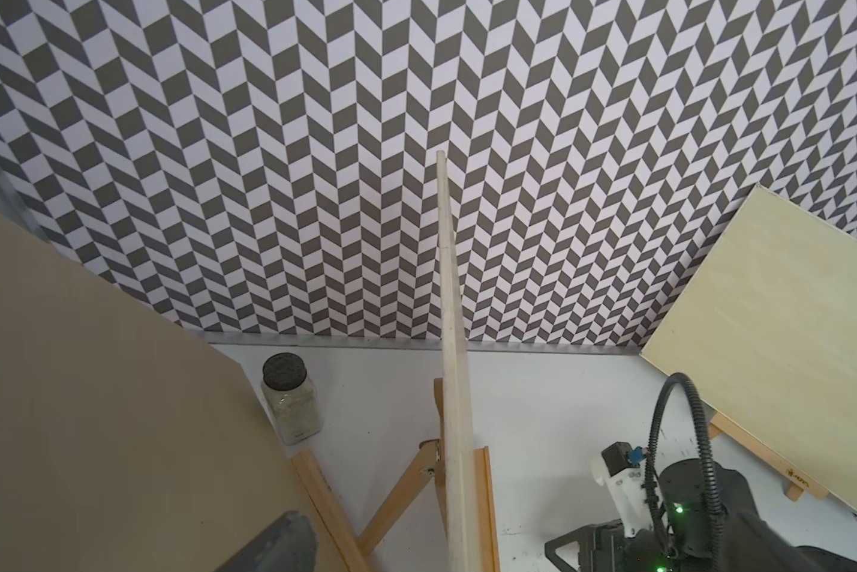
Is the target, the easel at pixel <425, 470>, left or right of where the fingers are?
Left.

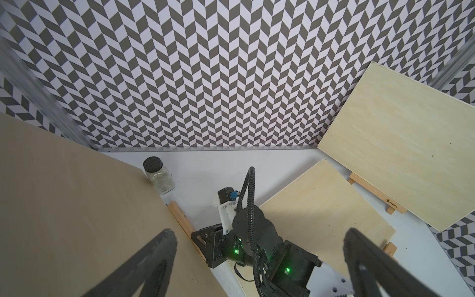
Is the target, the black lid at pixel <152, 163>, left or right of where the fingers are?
Left.

